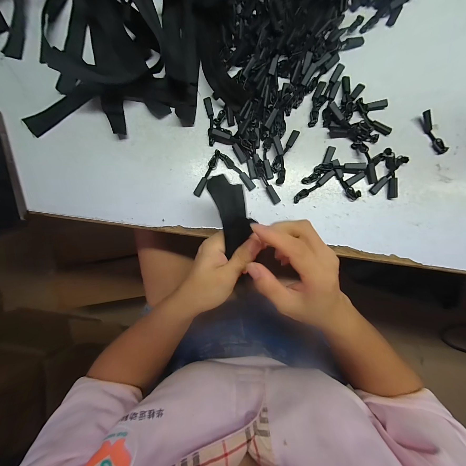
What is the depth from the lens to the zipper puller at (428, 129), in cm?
24.3
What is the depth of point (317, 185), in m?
0.249
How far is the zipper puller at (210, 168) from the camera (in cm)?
25.7
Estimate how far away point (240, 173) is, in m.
0.254
